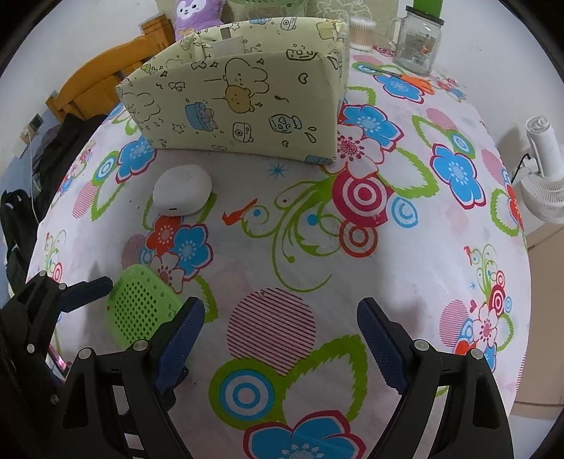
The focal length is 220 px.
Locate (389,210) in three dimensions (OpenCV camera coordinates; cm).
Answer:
(8.7, -2.5, 15.6)

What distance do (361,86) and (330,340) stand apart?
30.3cm

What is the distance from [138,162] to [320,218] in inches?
8.49

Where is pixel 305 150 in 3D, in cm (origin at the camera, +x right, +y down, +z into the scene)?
(2.0, -7.0, 15.6)

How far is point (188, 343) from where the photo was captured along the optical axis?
8.9cm

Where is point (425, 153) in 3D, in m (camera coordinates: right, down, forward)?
(0.152, -0.092, 0.176)

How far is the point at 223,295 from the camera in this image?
0.472 ft

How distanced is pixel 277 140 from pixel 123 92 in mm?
156

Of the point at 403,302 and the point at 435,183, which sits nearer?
the point at 403,302

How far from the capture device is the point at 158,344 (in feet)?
0.231

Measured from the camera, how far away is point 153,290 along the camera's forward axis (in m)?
0.140

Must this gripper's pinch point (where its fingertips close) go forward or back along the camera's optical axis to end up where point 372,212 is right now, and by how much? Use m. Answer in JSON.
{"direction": "forward", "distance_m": 0.028}

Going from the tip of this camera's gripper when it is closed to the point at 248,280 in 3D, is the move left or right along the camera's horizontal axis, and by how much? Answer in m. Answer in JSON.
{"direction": "left", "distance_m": 0.023}

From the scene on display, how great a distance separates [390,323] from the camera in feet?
0.273

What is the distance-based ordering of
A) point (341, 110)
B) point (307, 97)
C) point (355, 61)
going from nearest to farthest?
point (307, 97) → point (341, 110) → point (355, 61)

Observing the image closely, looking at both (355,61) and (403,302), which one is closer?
(403,302)

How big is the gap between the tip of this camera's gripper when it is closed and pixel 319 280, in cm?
3.0

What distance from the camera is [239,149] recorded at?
17.7 cm

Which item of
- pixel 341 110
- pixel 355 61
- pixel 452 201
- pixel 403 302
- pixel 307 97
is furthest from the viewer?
pixel 355 61

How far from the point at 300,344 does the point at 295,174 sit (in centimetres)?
13.0

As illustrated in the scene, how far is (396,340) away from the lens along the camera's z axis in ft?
0.237

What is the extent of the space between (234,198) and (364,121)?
6.37 inches

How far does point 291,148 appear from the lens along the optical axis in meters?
0.158

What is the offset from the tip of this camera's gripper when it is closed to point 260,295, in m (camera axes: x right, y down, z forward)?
(-0.015, -0.001, 0.013)

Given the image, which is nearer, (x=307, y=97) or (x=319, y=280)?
(x=307, y=97)

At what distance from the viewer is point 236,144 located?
17.1 cm

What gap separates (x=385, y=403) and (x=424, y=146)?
0.789ft
